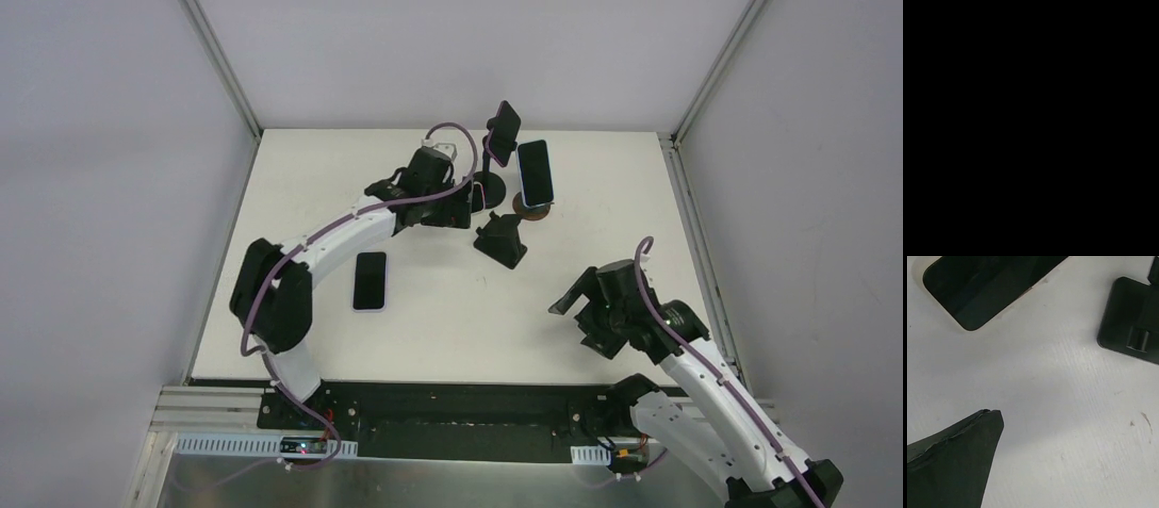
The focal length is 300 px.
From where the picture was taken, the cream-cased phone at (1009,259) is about two hundred thirty millimetres away.
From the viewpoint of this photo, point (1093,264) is two hundred seventy-eight millimetres away.
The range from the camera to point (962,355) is two hundred eighty-three millimetres.
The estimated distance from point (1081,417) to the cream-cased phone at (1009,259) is one hundred fifty-six millimetres.
